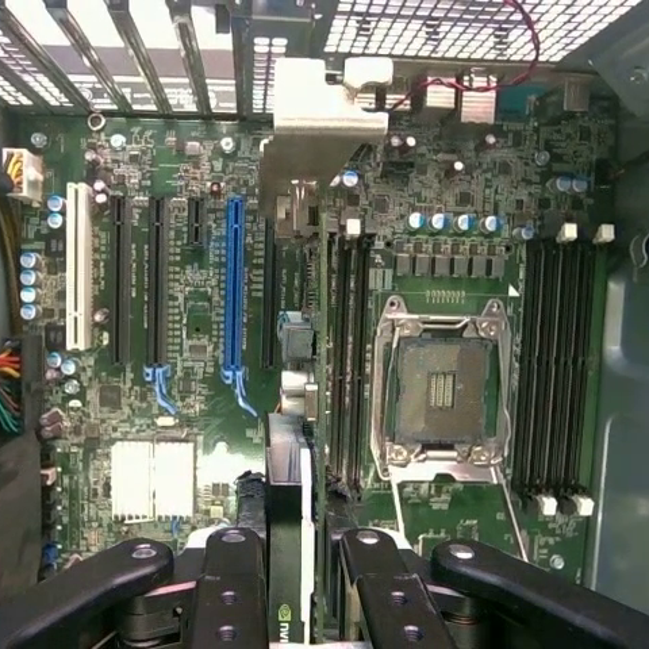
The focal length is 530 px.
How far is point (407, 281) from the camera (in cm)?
29.0
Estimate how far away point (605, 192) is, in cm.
28.9
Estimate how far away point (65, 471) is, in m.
0.29
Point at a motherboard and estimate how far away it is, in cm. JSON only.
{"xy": [175, 307], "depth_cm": 28.9}
